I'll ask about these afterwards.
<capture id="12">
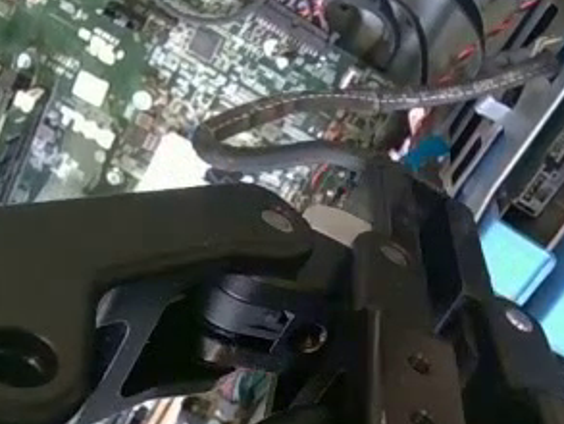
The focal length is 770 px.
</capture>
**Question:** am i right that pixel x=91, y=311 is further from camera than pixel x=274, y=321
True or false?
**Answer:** False

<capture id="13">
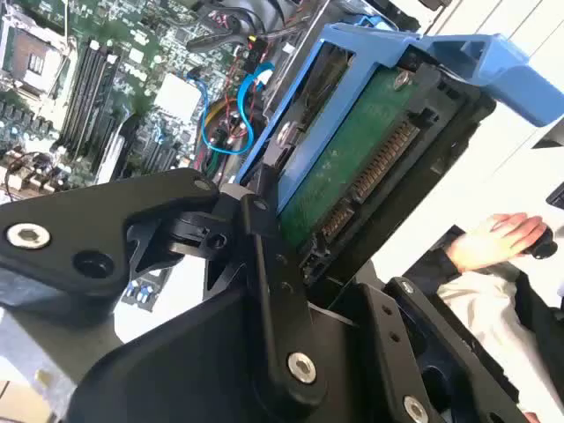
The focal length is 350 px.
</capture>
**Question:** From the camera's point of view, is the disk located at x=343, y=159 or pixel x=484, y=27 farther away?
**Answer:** pixel x=484, y=27

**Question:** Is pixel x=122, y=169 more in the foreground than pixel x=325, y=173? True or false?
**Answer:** False

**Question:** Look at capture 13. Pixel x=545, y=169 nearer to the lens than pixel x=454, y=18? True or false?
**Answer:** False

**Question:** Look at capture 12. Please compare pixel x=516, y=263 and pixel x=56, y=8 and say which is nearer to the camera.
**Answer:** pixel x=516, y=263

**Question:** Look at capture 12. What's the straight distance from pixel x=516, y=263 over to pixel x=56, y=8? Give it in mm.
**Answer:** 238

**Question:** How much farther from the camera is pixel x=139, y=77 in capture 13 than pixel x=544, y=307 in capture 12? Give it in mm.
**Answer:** 193

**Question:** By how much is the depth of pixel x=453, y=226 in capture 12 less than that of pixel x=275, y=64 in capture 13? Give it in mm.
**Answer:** 196

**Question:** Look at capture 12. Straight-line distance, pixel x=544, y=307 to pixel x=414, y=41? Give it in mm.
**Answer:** 152

